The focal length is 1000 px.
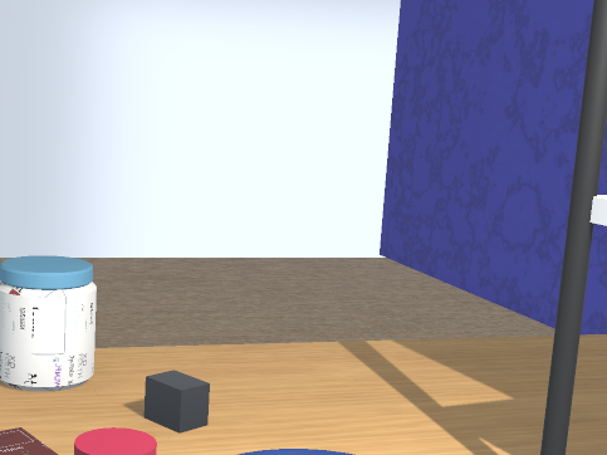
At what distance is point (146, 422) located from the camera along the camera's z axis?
0.791 metres

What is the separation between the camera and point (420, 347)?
3.548 ft

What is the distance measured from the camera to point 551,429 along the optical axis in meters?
0.680

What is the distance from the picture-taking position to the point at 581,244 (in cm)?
66.0

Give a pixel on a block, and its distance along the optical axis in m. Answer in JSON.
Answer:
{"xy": [176, 401], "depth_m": 0.773}

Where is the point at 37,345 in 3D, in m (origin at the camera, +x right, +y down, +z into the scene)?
(-0.225, 0.099, 0.832)

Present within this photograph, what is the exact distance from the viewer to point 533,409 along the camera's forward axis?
0.902m

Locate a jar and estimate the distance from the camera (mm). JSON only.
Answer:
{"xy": [44, 323], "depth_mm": 830}

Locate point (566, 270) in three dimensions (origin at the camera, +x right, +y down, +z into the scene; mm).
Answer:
(171, 29, 666)

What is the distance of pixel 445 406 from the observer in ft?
2.920

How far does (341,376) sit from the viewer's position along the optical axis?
3.135 feet

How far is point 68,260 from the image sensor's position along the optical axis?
2.907 ft
